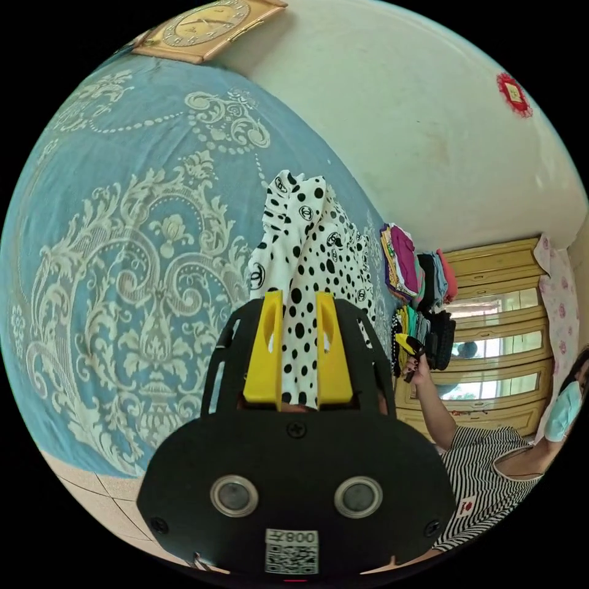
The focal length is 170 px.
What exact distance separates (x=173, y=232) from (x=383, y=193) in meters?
1.410

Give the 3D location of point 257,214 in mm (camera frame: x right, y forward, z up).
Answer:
(-92, 381, 204)

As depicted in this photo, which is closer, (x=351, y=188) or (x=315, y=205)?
(x=315, y=205)

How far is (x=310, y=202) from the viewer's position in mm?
438

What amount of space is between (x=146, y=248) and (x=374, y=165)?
49.88 inches

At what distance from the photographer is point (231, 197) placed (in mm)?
330

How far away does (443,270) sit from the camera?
50.89 inches

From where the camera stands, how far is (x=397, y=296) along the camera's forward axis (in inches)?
49.56

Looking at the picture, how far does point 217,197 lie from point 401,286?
3.905 feet

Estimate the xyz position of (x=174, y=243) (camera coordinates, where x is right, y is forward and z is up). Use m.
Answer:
(-0.208, 0.243, 0.095)

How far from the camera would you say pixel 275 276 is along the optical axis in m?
0.367

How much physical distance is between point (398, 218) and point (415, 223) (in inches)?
8.07

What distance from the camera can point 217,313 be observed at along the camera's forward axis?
0.292m

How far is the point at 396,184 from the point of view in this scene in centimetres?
97.0

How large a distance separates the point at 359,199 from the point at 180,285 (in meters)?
1.084

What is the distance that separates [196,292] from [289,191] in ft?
1.205

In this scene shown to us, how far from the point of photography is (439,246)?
1615 mm

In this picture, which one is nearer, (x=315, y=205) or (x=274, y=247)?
(x=274, y=247)

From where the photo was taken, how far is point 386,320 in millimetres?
1026

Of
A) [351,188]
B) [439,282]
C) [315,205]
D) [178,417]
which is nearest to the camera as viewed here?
[178,417]

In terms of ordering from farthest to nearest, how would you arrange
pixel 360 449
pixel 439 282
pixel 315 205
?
pixel 439 282
pixel 315 205
pixel 360 449

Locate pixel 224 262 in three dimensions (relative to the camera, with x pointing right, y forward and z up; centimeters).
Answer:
(-13.9, 31.4, 7.2)

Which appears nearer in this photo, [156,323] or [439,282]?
[156,323]
